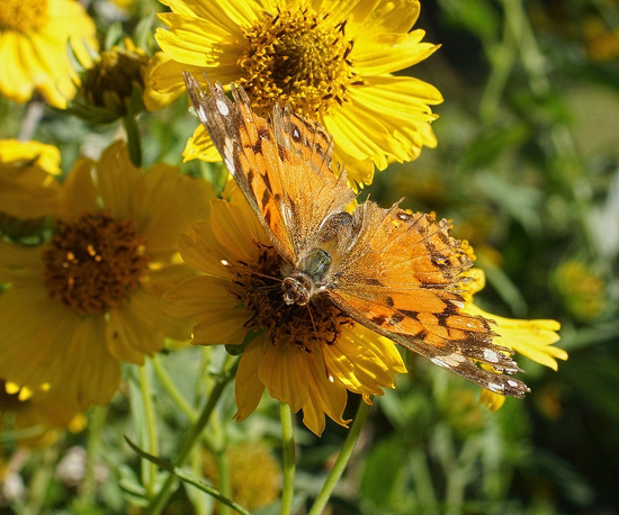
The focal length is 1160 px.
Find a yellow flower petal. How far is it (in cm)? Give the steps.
Position in the image: (90, 366)
Edge pixels: (89, 317), (90, 404)
Size in the image = √((90 − 89)² + (404 − 317)²) = 87 px
True size ≈ 1.2 cm
Depth = focal length × true size / size in the image = 1160 × 1.2 / 87 = 16.0 cm
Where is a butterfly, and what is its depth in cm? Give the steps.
Position in the image: (356, 244)
Edge pixels: (184, 75), (521, 396)
Size in the image = √((521 − 184)² + (396 − 75)²) = 465 px
True size ≈ 6.1 cm
Depth = focal length × true size / size in the image = 1160 × 6.1 / 465 = 15.2 cm
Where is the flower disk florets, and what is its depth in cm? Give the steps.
Position in the image: (280, 313)
Edge pixels: (230, 264), (332, 343)
Size in the image = √((332 − 230)² + (343 − 264)²) = 129 px
True size ≈ 1.7 cm
Depth = focal length × true size / size in the image = 1160 × 1.7 / 129 = 15.3 cm
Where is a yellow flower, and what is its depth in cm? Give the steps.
Position in the image: (278, 327)
Edge pixels: (184, 235), (368, 401)
Size in the image = √((368 − 184)² + (401 − 235)²) = 248 px
True size ≈ 3.2 cm
Depth = focal length × true size / size in the image = 1160 × 3.2 / 248 = 15.0 cm
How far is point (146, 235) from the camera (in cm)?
17.0
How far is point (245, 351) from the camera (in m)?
0.146
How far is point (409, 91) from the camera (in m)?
0.158
